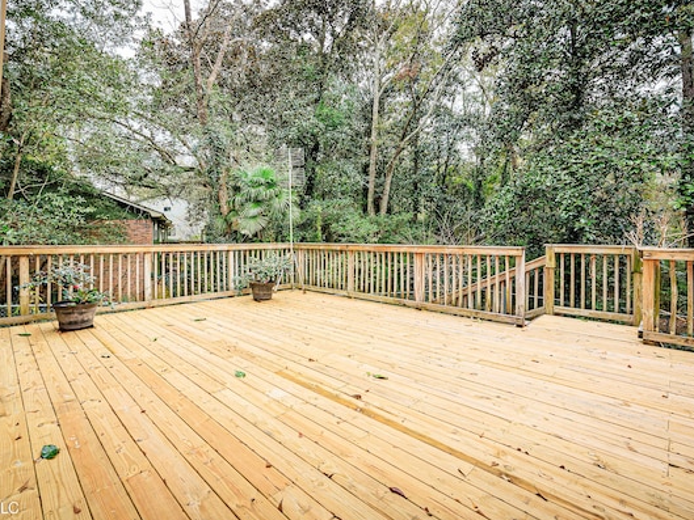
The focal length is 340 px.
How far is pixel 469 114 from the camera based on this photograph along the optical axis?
386 inches

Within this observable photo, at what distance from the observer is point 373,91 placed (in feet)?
32.7

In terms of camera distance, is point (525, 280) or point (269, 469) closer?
point (269, 469)

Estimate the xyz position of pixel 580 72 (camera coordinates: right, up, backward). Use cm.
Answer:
(426, 346, -647)

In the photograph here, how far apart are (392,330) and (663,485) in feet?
7.89

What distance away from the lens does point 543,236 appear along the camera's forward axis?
7028 mm

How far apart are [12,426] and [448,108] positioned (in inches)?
428

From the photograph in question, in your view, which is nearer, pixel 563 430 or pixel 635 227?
pixel 563 430

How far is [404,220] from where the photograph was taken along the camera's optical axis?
976 cm

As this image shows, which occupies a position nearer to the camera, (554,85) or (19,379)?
(19,379)

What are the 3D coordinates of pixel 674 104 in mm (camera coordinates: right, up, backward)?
(5229, 2514, -5761)

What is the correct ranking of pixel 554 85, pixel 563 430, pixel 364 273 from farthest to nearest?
1. pixel 554 85
2. pixel 364 273
3. pixel 563 430

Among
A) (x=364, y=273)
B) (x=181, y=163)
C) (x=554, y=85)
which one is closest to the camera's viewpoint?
(x=364, y=273)

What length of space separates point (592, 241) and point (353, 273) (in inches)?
173

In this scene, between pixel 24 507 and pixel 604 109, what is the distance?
8.31 meters

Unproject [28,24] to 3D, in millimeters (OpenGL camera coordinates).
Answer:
(-5654, 4185, -5558)

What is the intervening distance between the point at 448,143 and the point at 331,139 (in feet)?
11.6

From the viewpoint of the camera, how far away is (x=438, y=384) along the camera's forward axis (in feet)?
7.87

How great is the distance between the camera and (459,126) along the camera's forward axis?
9769 millimetres

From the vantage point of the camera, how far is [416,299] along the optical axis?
4881 mm

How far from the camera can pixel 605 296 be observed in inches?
162

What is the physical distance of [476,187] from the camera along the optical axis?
9.93 meters

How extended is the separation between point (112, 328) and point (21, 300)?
3.96ft
